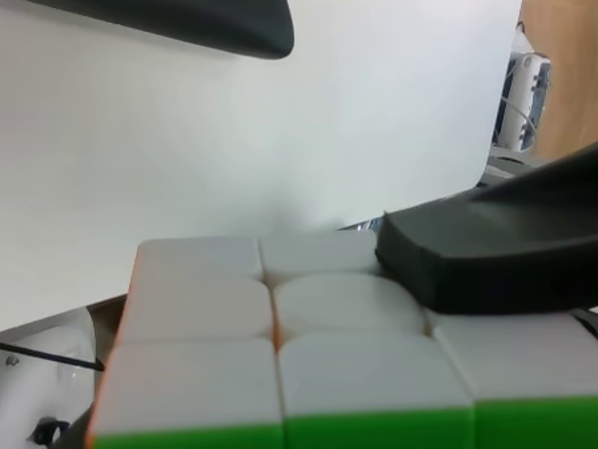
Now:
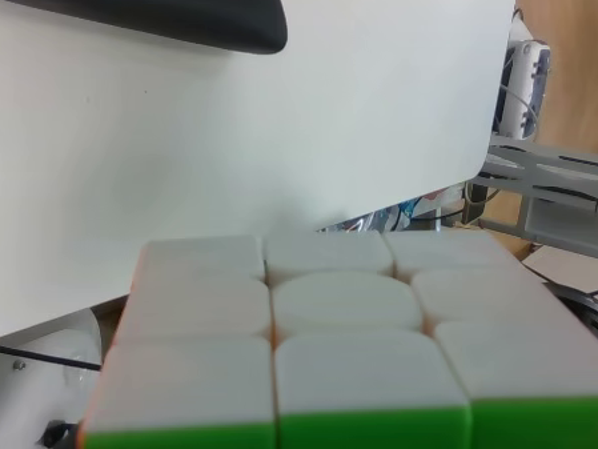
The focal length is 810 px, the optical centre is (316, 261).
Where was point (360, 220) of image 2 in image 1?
[358, 227]
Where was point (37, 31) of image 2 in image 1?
[46, 29]
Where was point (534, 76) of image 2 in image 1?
[534, 89]
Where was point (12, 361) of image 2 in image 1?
[6, 357]
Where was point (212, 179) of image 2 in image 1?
[213, 181]
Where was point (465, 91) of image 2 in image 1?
[466, 102]
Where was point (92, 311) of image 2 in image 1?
[88, 309]
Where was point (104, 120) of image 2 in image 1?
[109, 120]
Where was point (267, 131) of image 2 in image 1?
[269, 135]
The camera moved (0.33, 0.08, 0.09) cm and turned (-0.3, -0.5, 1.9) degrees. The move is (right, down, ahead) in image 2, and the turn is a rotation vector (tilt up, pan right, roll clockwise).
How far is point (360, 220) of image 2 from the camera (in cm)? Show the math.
In image 1: (358, 227)
Lens distortion: small
Corrected for the turn = (358, 227) rotated by (0.3, 0.5, -1.9) degrees = (364, 221)
Shift in x = 364 − 360 = 4 px, too small to triangulate
Depth ≈ 66.6 cm
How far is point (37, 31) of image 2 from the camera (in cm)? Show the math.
In image 1: (46, 29)
Lens distortion: small
Corrected for the turn = (46, 29) rotated by (0.3, 0.5, -1.9) degrees = (46, 34)
Shift in x = 46 − 37 = 9 px, too small to triangulate
Depth ≈ 35.4 cm
